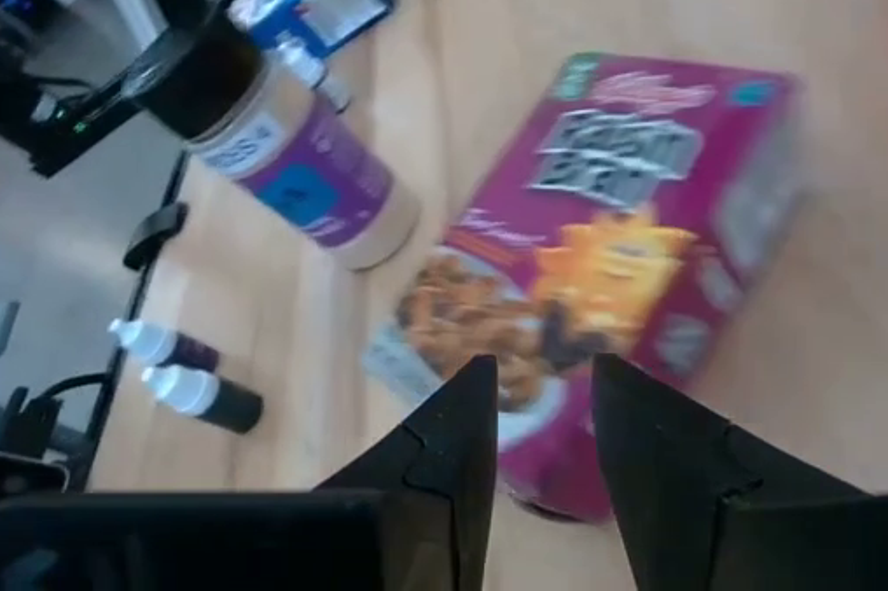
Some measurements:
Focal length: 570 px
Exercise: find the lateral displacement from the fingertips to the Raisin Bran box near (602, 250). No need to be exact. From here, 2 centimeters right.
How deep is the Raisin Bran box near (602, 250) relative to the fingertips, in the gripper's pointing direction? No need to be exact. That'd be 4 centimeters.
